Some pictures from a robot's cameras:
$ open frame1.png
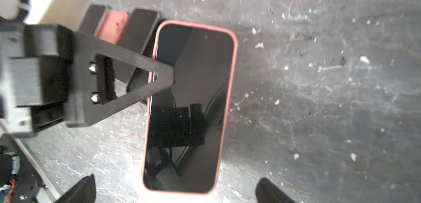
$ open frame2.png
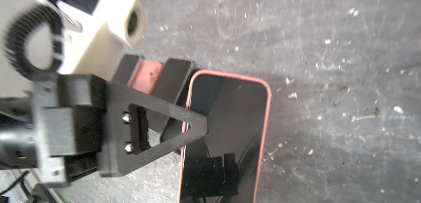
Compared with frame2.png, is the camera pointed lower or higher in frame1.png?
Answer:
lower
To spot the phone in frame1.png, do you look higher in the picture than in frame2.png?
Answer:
yes
